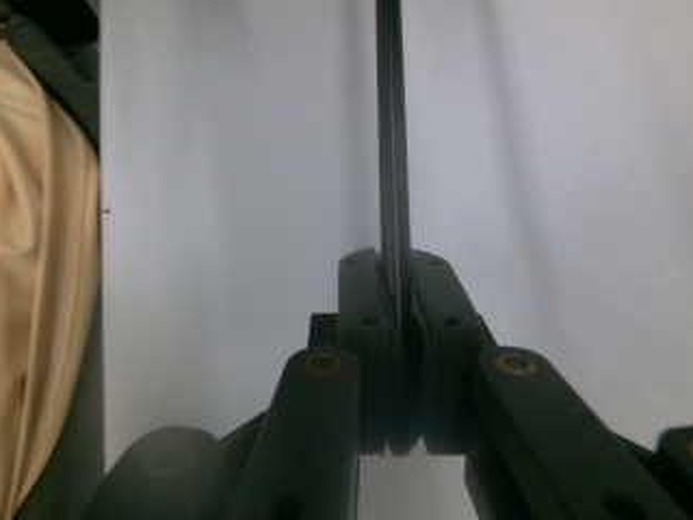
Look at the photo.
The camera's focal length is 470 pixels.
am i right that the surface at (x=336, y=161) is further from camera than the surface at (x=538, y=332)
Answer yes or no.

Yes.

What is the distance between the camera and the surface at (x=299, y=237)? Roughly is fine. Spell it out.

Sixteen centimetres.

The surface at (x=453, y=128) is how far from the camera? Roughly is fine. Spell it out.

Sixteen centimetres.

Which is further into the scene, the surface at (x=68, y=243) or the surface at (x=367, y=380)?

The surface at (x=68, y=243).

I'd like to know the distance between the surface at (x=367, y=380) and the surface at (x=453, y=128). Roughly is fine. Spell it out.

Eleven centimetres.

